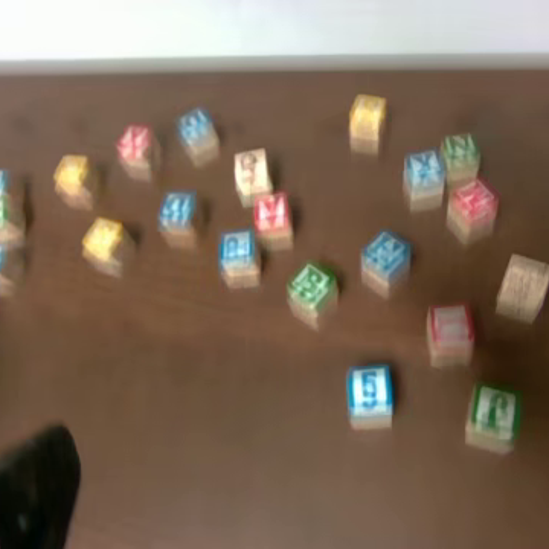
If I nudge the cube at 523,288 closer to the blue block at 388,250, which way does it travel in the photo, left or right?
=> Left.
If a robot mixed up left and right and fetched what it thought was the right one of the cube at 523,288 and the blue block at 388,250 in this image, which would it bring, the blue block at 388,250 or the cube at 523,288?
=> The blue block.
